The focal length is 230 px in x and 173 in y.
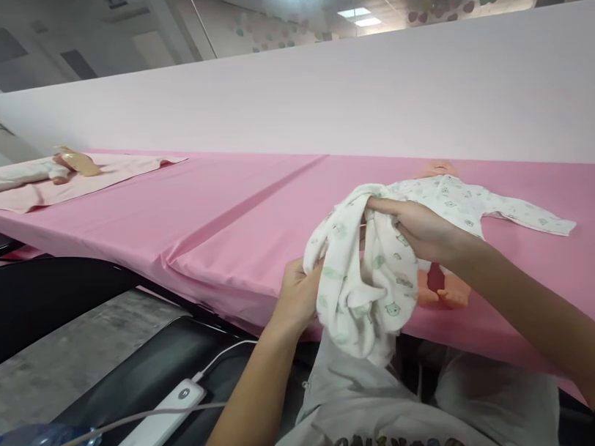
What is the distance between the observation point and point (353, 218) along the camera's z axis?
0.647 ft

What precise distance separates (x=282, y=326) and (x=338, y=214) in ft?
0.53

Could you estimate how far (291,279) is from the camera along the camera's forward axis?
0.26 meters

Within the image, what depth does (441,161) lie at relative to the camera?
1.642ft

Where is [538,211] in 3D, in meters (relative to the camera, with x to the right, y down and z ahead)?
(0.503, -0.030, 0.372)

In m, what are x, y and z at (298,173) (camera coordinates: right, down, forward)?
(0.009, -0.247, 0.864)

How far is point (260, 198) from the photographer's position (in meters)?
0.73

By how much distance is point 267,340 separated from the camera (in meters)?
0.26

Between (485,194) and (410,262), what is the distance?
1.290ft

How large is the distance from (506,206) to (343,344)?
46.3cm

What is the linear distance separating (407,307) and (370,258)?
0.08 m

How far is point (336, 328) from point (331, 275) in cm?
7.3

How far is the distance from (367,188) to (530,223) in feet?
1.42

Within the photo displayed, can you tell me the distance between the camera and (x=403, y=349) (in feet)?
2.06

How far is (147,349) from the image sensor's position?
73.2cm

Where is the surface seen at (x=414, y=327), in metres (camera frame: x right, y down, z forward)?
(0.161, 0.190, 0.297)

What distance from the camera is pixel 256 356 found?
25.9 centimetres

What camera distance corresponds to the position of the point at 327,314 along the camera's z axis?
22.4 centimetres

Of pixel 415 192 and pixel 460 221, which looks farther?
pixel 415 192
